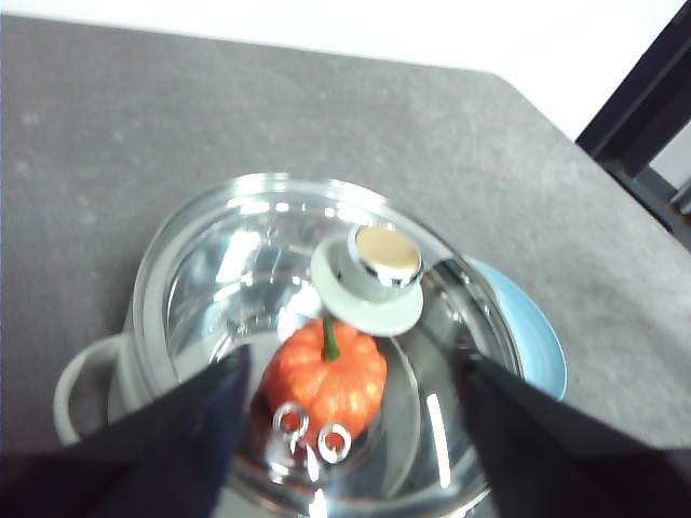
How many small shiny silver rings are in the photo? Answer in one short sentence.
There are two small silver rings.
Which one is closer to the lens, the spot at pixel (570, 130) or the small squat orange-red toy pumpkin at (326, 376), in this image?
The small squat orange-red toy pumpkin at (326, 376)
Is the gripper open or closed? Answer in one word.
Open
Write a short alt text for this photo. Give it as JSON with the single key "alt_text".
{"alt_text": "A small orange pumpkin with a green stem resting on a shiny pot lid, on a grey table, with blurry gripper fingers in the foreground."}
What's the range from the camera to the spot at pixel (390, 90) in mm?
880 millimeters
